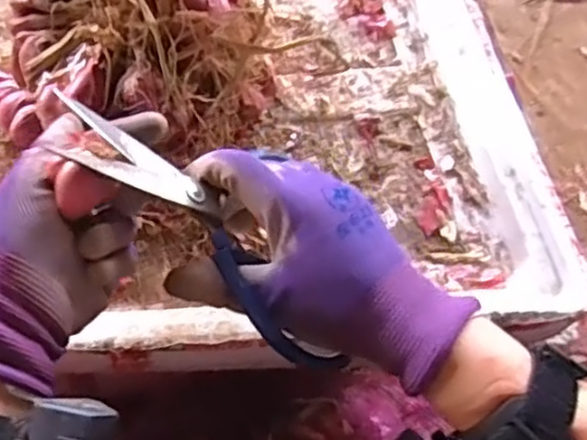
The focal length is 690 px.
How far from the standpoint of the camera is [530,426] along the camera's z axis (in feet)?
1.068

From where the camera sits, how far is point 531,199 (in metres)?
0.510

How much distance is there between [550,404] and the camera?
1.077ft

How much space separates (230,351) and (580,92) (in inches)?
32.38

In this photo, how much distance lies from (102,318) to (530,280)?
0.902 feet

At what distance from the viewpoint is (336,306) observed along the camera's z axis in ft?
1.113

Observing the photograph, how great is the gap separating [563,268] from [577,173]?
56.5 centimetres

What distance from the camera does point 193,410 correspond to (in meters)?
0.532

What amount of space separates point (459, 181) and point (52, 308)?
326 mm

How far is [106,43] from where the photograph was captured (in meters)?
0.422

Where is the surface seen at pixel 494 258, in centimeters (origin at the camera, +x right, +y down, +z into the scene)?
(12.7, 2.7, 50.2)

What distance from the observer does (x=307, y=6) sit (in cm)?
60.4

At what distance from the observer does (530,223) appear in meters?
0.505

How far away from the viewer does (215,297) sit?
349 mm

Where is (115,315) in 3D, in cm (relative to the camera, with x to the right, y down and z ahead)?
(-11.0, 5.9, 41.0)

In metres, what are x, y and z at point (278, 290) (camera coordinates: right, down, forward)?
(-0.010, 0.035, 0.341)

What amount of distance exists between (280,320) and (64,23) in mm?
254
